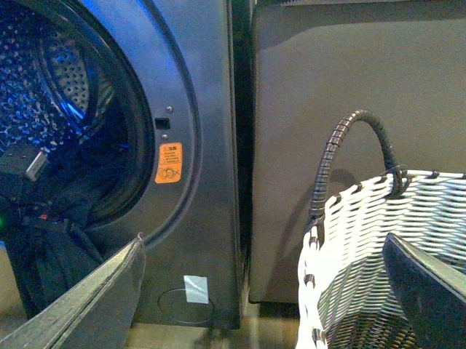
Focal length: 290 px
Question: How far must the end effector move forward until its tips are level with the basket located at (357, 240) (centimetres)? No need to be exact. Number only.
Answer: 18

Question: My fingers vs the basket located at (357, 240): how far apart, left to right (centimetres)? No need to be exact.
Answer: 14 right

